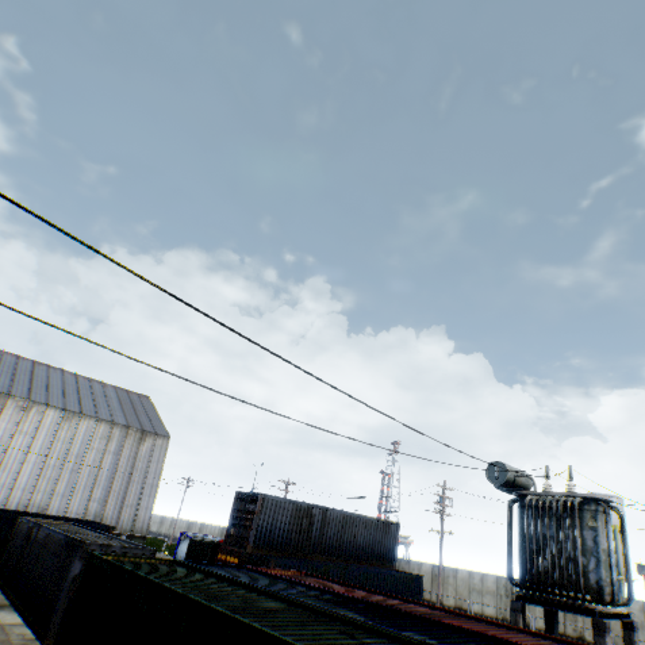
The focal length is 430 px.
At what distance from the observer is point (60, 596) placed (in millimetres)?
14715

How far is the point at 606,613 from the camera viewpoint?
10.3 meters

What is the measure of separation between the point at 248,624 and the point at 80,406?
43751mm

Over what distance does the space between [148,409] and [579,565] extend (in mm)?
50037

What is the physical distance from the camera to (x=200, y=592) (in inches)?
358

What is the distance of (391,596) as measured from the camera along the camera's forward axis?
1318 cm

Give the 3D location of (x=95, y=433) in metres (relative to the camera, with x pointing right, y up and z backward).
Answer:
(-21.14, -10.56, -42.33)

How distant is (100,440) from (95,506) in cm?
592

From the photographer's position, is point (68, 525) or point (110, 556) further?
point (68, 525)

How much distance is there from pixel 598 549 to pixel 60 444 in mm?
42409

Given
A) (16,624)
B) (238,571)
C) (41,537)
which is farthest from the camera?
(41,537)

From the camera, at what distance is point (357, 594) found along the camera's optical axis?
12.8 meters

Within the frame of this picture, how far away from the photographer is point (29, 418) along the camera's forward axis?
3947 centimetres

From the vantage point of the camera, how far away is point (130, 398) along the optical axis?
53.6m

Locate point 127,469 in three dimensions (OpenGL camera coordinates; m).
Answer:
(-18.43, -14.26, -42.74)

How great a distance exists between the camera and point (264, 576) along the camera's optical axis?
1378cm

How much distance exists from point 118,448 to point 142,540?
348 inches

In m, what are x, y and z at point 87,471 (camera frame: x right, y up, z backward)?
(-20.96, -13.52, -40.47)

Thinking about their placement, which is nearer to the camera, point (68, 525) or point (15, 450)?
point (68, 525)

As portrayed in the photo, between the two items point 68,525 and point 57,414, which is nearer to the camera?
point 68,525

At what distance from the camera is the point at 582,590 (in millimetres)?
10574

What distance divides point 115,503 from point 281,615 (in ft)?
128

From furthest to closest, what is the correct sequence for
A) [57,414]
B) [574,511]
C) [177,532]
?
[177,532] → [57,414] → [574,511]
